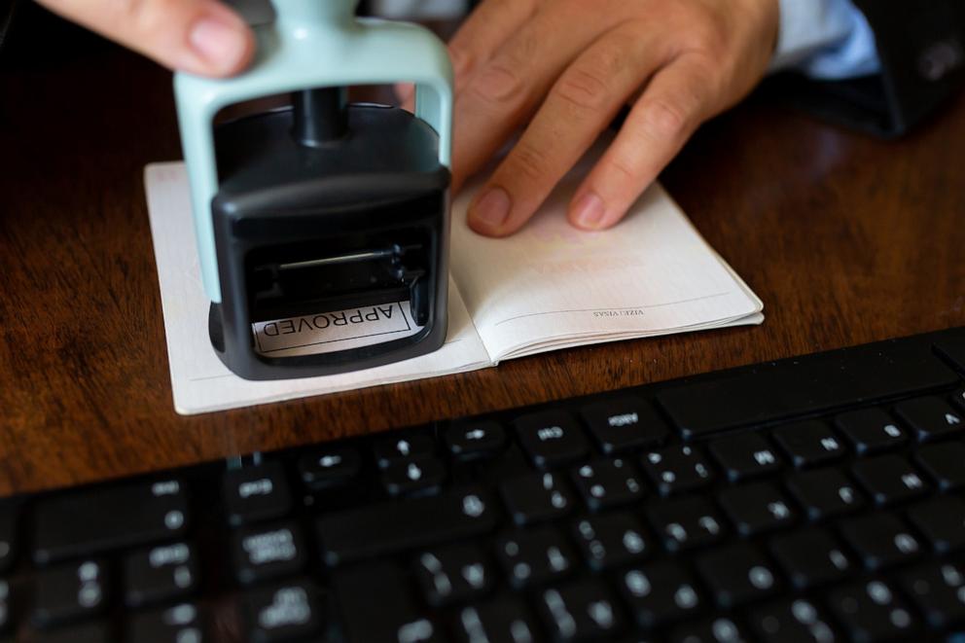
Please tell me whether the arrow key seen at (413,476) or the open passport is farther from the camera. the open passport
Between the keyboard key seen at (805,385) and the open passport seen at (485,298), how far is it? approximately 98 mm
depth of pixel (887,465) approximately 369 mm
Quick sanity check: the keyboard key seen at (805,385) more than 810 mm out from the camera? (yes/no) no
Pixel (947,451) is how far from the camera? approximately 375 mm
camera to pixel (158,499) distance pls approximately 342 mm
Camera distance of pixel (500,320)? approximately 419 mm
Checking: how far is pixel (500,320) from the arrow key seen at (413,476)? approximately 77 mm
